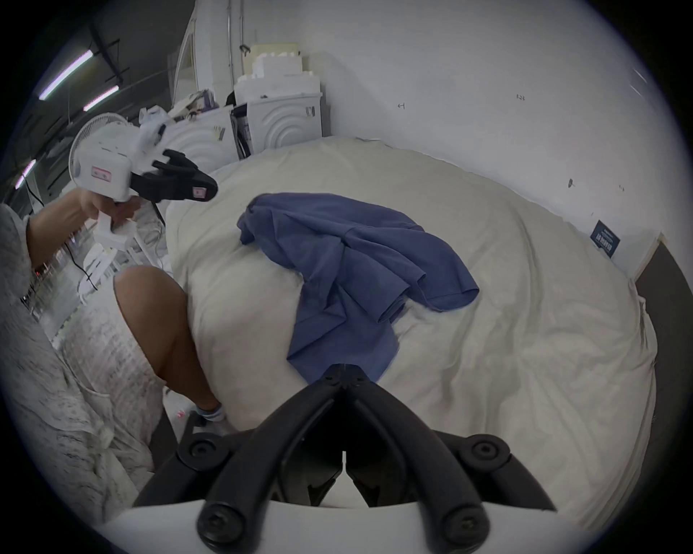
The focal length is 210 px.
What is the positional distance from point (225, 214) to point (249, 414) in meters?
0.502

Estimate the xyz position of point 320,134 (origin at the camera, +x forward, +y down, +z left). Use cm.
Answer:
(129.0, -106.9, 19.6)

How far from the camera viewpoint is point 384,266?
0.951 feet

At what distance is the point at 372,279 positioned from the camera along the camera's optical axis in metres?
0.271

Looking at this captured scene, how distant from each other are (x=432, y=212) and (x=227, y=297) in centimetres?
47.5

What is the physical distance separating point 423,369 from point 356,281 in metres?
0.146

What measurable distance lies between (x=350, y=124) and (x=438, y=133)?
679mm

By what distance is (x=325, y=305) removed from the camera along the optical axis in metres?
0.280

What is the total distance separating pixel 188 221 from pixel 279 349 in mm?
538

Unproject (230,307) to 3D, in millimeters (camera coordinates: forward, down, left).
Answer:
(289, 48, 183)

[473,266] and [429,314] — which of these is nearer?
[429,314]

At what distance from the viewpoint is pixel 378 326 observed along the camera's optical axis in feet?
0.804

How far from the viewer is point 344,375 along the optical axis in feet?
0.312

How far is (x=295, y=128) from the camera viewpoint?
112.8 cm

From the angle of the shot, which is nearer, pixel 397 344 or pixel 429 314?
pixel 397 344

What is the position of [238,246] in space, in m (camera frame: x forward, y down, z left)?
(0.389, -0.065, 0.226)

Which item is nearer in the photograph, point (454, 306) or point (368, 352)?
point (368, 352)

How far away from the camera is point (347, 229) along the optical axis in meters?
0.323

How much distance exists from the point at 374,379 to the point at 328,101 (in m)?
1.789

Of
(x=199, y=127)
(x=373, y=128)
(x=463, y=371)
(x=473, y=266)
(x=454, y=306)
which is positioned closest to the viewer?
(x=463, y=371)

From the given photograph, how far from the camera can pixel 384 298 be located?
25.1 cm

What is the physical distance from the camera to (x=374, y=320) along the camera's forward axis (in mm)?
248

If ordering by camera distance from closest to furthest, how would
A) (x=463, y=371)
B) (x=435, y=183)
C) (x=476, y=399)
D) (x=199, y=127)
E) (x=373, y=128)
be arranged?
(x=476, y=399) < (x=463, y=371) < (x=435, y=183) < (x=199, y=127) < (x=373, y=128)
